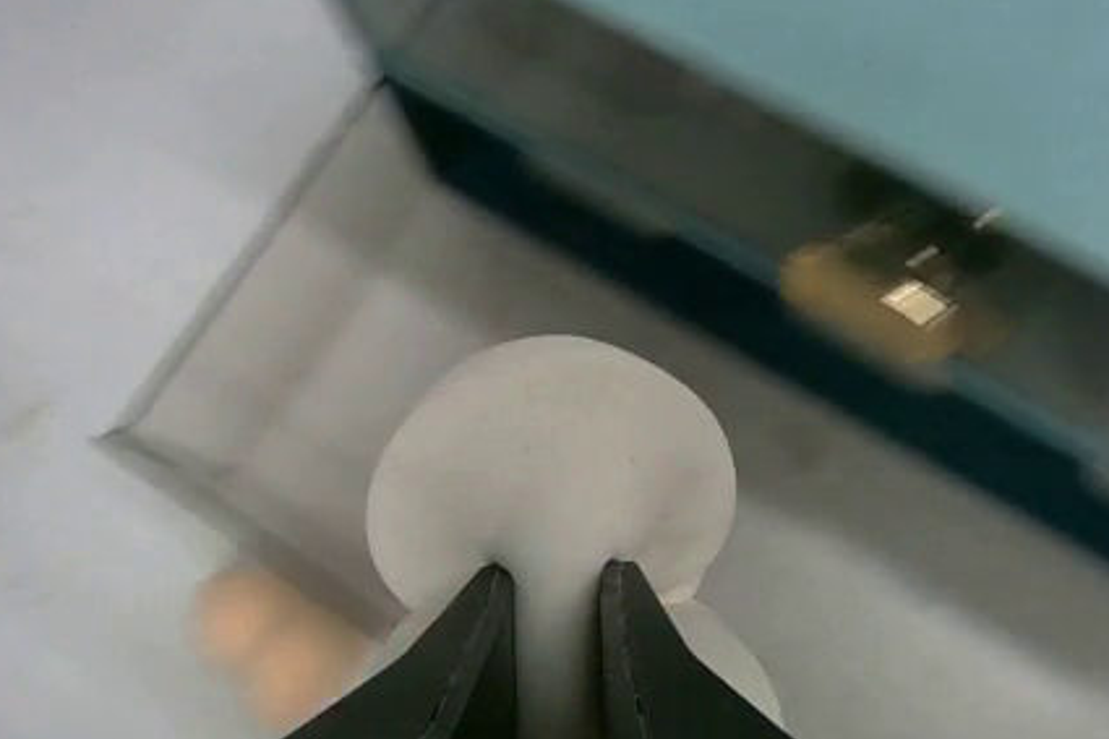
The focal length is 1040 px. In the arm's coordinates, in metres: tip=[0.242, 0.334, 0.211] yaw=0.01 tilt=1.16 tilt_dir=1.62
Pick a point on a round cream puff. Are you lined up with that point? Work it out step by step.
Round cream puff: at (538, 460)
Going straight down, the gripper lands at: (561, 587)
Gap right in the image ≈ -0.002 m
Gap up in the image ≈ 0.017 m
Image right, in the arm's axes = (cos(yaw), sin(yaw)) = (cos(0.01), sin(0.01)) = (1.000, 0.010)
Image up, in the arm's axes = (-sin(yaw), cos(yaw)) = (-0.010, 1.000)
Move = gap right * image right + gap up * image up = -0.002 * (1.000, 0.010) + 0.017 * (-0.010, 1.000) = (-0.002, 0.017) m
Target = tip + move = (0.242, 0.334) + (-0.002, 0.017) = (0.240, 0.351) m
Length of the move = sqrt((-0.002)^2 + 0.017^2) = 0.017 m
Lined up (within 0.02 m)? 0.017 < 0.02, so yes
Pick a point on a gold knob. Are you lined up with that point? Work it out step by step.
Gold knob: at (878, 275)
Going straight down, the gripper lands at: (561, 587)
Gap right in the image ≈ 0.060 m
Gap up in the image ≈ 0.072 m
Image right, in the arm's axes = (cos(yaw), sin(yaw)) = (cos(0.01), sin(0.01)) = (1.000, 0.010)
Image up, in the arm's axes = (-sin(yaw), cos(yaw)) = (-0.010, 1.000)
Move = gap right * image right + gap up * image up = 0.060 * (1.000, 0.010) + 0.072 * (-0.010, 1.000) = (0.059, 0.073) m
Target = tip + move = (0.242, 0.334) + (0.059, 0.073) = (0.301, 0.407) m
Length of the move = sqrt(0.059^2 + 0.073^2) = 0.094 m
Lined up (within 0.02 m)? 0.094 >= 0.02, so no
